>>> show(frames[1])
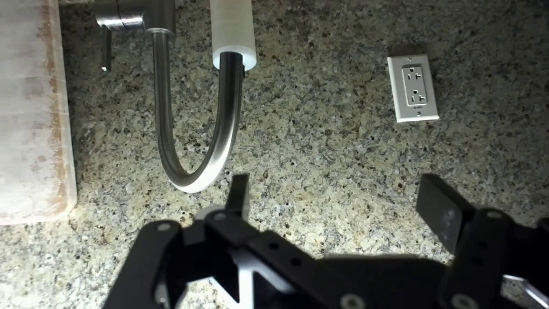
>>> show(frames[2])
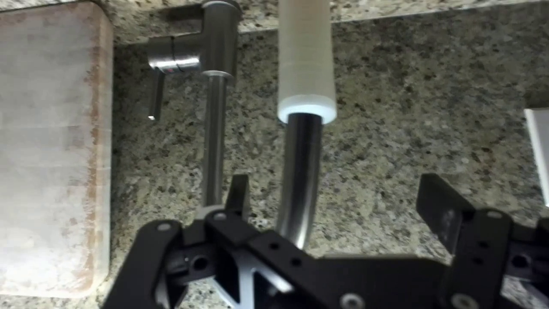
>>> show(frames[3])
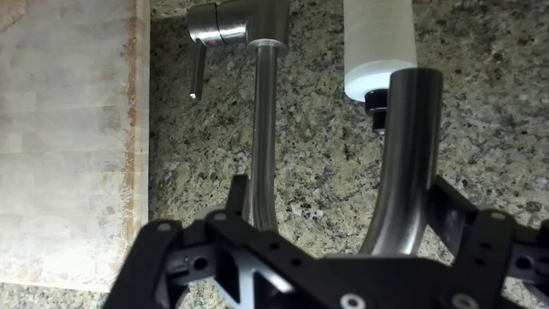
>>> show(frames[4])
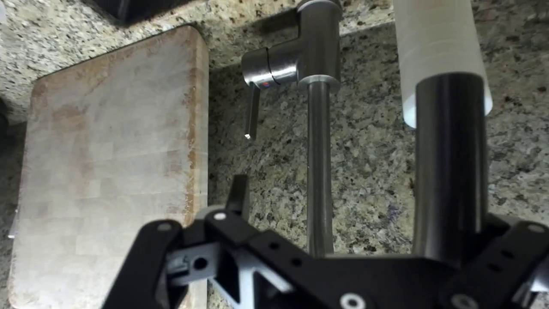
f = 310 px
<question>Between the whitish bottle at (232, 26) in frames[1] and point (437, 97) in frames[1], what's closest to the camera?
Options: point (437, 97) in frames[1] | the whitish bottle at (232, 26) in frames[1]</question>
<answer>the whitish bottle at (232, 26) in frames[1]</answer>
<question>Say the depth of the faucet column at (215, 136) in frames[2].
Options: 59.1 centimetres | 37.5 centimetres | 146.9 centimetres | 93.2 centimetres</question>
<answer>37.5 centimetres</answer>
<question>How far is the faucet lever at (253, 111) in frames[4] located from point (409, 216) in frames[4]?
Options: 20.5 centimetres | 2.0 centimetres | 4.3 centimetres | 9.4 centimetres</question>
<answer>20.5 centimetres</answer>
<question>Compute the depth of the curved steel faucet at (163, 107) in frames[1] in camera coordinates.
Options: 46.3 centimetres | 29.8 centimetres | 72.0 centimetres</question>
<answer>46.3 centimetres</answer>
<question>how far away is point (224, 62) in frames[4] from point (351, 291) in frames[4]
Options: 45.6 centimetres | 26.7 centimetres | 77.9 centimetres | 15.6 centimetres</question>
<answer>45.6 centimetres</answer>
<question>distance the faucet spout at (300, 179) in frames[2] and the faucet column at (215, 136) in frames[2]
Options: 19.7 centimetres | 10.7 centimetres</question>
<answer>19.7 centimetres</answer>
